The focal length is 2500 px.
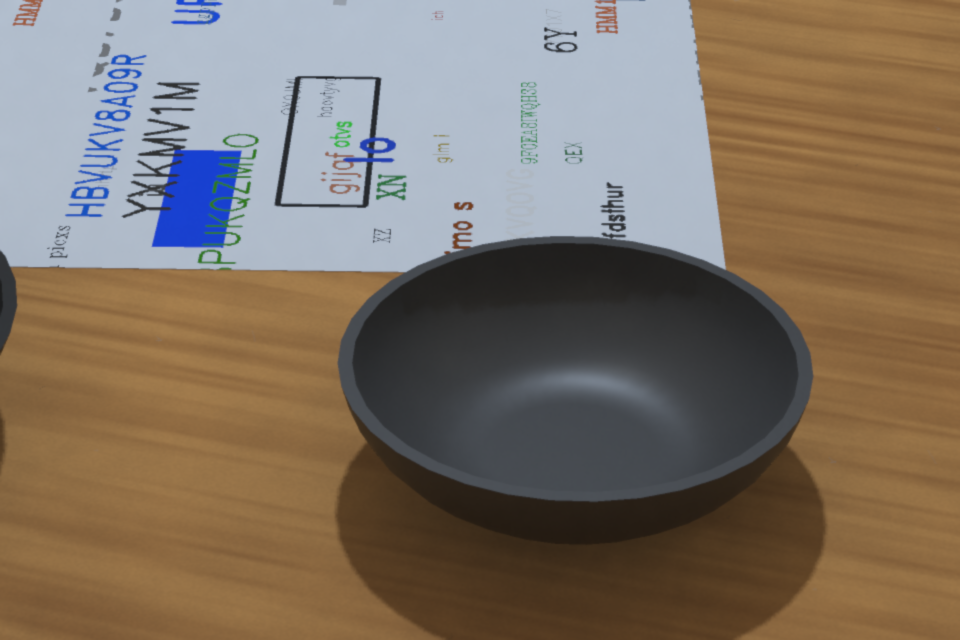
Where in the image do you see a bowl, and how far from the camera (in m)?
(574,385), 0.547 m

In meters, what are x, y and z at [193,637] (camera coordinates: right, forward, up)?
(-0.055, 0.481, -0.061)

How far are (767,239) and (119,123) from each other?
0.174m

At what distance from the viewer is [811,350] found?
567 mm

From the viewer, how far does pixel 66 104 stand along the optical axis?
663mm

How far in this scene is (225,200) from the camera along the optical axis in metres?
0.621

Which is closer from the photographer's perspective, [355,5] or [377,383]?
[377,383]

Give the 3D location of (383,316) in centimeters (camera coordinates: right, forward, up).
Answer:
(-2.1, 53.1, 0.1)

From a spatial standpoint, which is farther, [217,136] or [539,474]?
[217,136]

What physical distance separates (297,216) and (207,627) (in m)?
0.156

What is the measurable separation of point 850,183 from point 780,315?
11.3cm

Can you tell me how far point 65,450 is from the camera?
53.2 cm

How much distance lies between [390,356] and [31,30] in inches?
8.57

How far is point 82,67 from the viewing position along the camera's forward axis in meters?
0.681

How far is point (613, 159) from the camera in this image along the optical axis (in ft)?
2.100

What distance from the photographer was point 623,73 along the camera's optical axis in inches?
26.78

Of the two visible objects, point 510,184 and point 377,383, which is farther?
point 510,184

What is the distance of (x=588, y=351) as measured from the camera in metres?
0.551
